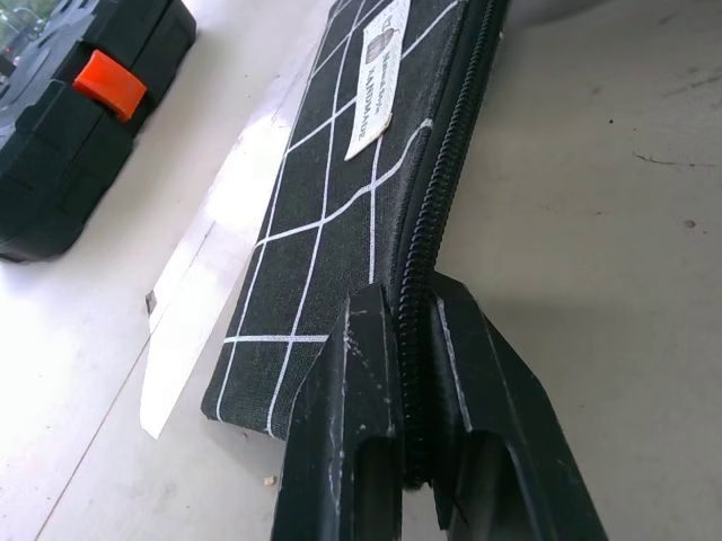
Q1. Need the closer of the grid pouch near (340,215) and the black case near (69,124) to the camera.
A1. The grid pouch is closer to the camera.

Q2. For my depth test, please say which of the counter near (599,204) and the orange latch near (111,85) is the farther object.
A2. The orange latch lies farther out.

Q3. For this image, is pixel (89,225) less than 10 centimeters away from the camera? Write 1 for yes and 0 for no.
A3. 0

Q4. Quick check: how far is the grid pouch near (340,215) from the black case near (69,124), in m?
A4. Around 0.22 meters, point to point.

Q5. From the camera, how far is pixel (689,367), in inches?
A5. 4 inches, roughly.

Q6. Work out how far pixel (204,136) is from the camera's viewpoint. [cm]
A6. Roughly 27 centimeters from the viewpoint.

